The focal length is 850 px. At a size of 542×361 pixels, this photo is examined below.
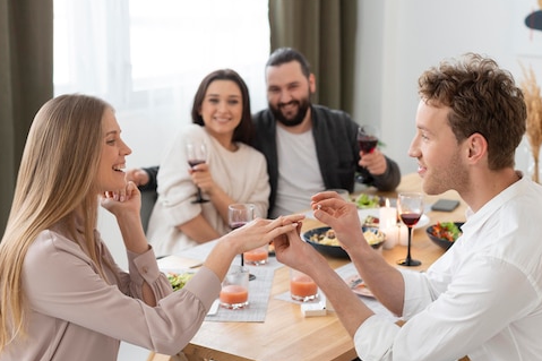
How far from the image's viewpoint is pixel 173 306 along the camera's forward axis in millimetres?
1912

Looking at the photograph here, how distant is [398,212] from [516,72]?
9.84ft

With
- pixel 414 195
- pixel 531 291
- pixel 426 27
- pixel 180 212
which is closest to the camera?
pixel 531 291

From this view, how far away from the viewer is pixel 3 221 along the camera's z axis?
351 centimetres

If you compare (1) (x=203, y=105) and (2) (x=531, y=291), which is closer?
(2) (x=531, y=291)

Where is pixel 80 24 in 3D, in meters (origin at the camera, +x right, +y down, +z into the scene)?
(-0.87, -0.71, 3.91)

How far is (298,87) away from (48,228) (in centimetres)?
201

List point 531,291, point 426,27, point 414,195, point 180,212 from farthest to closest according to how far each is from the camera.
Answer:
point 426,27 > point 180,212 > point 414,195 > point 531,291

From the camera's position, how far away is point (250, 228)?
208 cm

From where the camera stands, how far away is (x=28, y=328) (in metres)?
1.82

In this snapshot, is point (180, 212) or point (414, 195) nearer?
point (414, 195)

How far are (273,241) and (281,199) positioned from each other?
158cm

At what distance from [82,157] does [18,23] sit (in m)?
1.80

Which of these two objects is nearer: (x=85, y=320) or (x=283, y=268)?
(x=85, y=320)

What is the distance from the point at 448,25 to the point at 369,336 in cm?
397

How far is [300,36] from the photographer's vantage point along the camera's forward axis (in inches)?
198

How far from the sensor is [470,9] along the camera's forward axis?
211 inches

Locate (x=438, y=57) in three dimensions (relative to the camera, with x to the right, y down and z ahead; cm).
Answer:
(110, -81, 556)

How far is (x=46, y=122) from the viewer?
1897mm

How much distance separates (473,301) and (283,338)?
1.73 feet

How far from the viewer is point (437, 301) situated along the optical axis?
178cm

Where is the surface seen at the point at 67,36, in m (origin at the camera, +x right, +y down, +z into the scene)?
(-0.92, -0.65, 3.88)

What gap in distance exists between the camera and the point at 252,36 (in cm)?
483
